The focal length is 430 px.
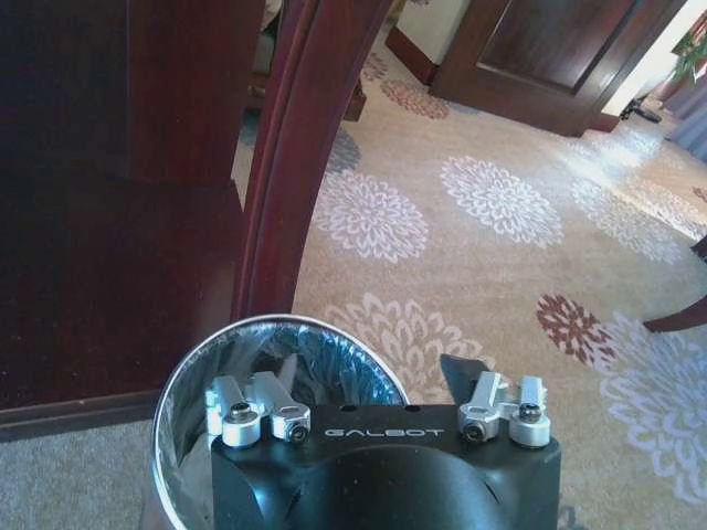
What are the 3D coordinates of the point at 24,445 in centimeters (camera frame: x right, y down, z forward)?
(-40.2, 22.1, 53.2)

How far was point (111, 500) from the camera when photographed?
0.518 m

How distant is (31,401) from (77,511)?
0.141m

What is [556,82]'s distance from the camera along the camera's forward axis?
1943mm

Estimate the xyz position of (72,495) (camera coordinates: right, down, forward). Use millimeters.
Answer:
(-330, 272, 511)

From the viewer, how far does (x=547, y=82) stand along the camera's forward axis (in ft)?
6.321

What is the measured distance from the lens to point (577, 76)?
194.1cm

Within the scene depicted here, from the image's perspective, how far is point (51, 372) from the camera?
53.9cm

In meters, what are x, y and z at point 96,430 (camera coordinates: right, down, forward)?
(-0.336, 0.217, 0.571)

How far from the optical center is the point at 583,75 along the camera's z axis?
1.939 metres

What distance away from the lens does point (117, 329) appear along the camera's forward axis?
0.602 meters

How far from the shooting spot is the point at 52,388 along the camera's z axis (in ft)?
1.736

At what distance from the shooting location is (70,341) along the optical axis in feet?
1.868
